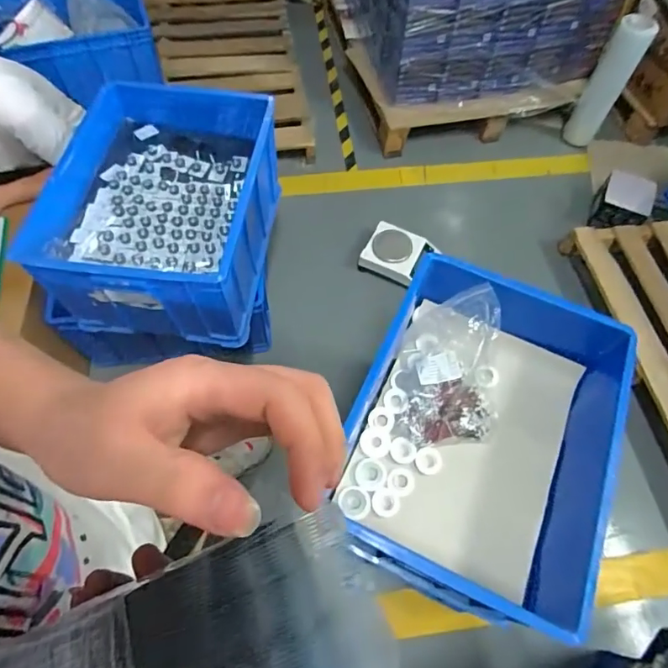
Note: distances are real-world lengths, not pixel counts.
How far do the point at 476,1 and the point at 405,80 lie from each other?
34.1 cm

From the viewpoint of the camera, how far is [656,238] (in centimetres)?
161.0

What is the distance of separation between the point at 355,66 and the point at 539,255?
116.2cm

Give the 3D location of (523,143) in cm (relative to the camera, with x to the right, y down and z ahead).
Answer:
(79.9, -80.4, 195.2)

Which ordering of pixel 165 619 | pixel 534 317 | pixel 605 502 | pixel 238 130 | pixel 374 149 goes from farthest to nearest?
pixel 374 149, pixel 238 130, pixel 534 317, pixel 605 502, pixel 165 619

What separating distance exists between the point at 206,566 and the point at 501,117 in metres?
2.133

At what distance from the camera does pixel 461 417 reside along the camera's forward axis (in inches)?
36.70

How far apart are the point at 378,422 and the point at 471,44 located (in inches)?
59.83

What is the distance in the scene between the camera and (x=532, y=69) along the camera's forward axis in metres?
1.845

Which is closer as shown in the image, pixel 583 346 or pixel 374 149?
pixel 583 346

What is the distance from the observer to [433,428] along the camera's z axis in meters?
0.935

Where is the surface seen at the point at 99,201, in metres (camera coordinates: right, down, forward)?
(-0.542, -0.308, 1.080)

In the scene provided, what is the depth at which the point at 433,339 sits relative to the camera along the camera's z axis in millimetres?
1000

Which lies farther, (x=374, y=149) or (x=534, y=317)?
(x=374, y=149)

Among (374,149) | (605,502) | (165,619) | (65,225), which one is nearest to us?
(165,619)

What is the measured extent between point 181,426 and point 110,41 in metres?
1.932

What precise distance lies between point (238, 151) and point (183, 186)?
20.4 cm

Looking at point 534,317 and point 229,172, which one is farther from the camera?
point 229,172

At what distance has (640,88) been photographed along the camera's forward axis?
6.114 ft

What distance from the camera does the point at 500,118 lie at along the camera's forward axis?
1914 millimetres

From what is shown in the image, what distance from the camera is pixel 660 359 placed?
1420 mm

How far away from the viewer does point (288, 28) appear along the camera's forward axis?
209.3cm

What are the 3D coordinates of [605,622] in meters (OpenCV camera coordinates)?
(0.654, 0.693, 1.161)
